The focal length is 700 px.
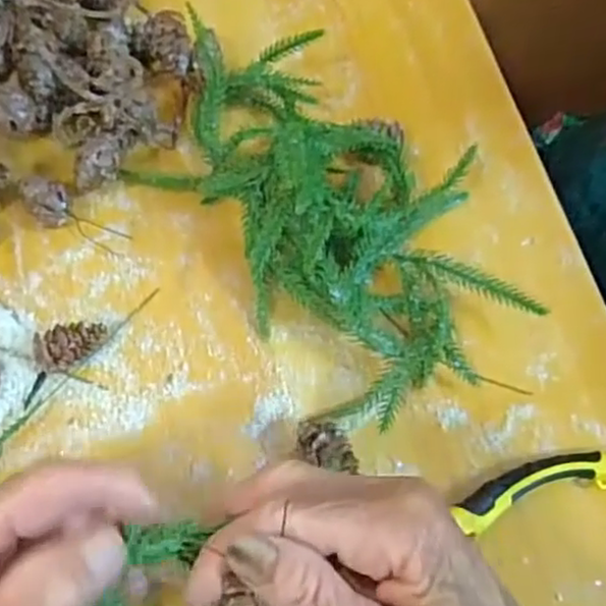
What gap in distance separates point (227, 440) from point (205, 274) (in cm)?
9.3

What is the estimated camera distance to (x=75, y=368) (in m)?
0.34

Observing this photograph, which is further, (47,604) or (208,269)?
(208,269)

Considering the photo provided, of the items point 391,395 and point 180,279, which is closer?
point 391,395

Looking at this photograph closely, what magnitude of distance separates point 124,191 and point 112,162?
0.095ft

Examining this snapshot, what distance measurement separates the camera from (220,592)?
0.726 ft

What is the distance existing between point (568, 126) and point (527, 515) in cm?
58.0

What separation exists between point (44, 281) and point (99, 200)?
0.06m

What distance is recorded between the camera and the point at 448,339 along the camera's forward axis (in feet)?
1.15

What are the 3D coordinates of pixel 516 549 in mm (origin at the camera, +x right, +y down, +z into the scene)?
(98, 114, 327)

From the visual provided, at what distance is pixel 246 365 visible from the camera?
0.35 metres

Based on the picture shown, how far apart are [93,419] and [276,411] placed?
9.0 cm

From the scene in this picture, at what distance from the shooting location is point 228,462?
33.1cm

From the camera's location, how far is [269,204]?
36.0 cm

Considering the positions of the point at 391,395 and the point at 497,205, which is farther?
the point at 497,205

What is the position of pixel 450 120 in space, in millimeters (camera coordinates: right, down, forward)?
(85, -105, 429)

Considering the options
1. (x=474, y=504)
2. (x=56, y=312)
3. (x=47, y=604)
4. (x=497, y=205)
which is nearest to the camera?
(x=47, y=604)

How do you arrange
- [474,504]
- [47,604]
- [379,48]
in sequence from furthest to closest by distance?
[379,48]
[474,504]
[47,604]

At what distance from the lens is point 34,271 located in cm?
36.8

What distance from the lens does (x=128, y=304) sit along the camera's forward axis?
0.36m

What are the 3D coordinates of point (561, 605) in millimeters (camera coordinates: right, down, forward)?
(116, 136, 318)

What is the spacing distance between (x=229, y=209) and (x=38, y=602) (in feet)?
0.82

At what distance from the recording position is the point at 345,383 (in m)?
0.35
